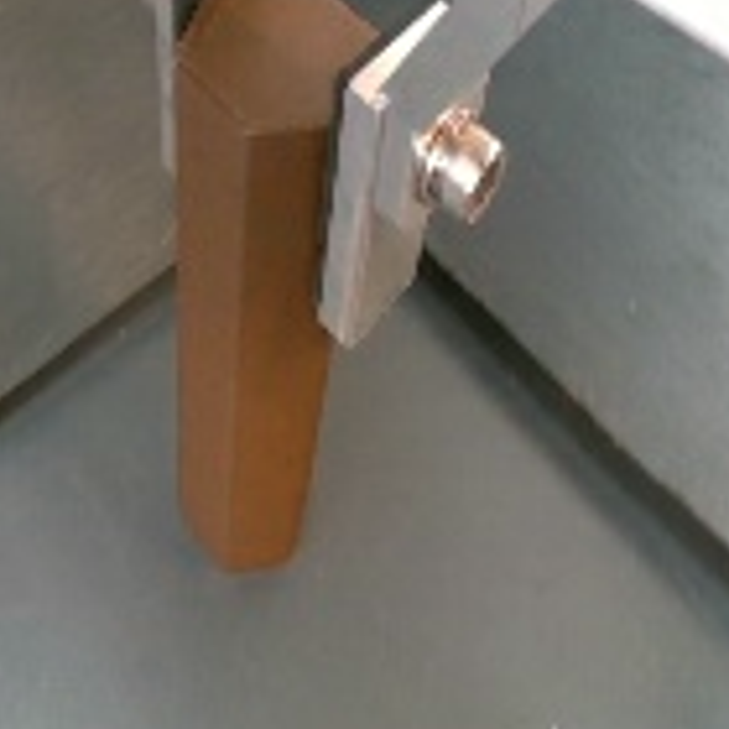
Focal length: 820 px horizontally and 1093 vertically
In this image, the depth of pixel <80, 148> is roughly 21 centimeters.
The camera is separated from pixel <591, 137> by 22 centimeters.
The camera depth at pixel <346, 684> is 19 centimeters.
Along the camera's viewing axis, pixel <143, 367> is 22 centimeters out.
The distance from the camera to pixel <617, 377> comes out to 22 centimeters.
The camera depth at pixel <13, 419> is 20 centimeters.
